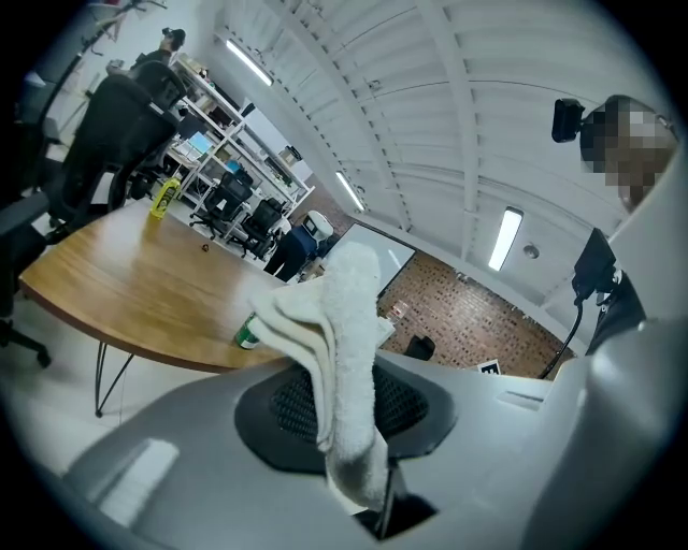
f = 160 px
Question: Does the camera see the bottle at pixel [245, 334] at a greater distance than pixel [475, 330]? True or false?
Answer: false

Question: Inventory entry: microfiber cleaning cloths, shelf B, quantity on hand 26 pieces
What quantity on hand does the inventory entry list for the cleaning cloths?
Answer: 26 pieces

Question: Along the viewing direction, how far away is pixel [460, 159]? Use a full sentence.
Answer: The distance from the camera to pixel [460, 159] is 1.53 m.

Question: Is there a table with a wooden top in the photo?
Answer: Yes, there is.

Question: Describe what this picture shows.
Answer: A fisheye view of a workshop-like room shows a gripper holding a folded white cloth near a wooden table, with black office chairs, shelves and a brick wall in the background.

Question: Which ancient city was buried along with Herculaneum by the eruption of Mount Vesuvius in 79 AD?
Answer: Pompeii

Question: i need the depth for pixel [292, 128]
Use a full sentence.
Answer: Looking through the camera, pixel [292, 128] is about 2.95 m away.

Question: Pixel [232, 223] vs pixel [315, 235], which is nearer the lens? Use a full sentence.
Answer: Depth-wise, of pixel [232, 223] and pixel [315, 235], the nearer is pixel [315, 235].

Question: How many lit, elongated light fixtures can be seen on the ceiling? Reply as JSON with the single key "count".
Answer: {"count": 3}

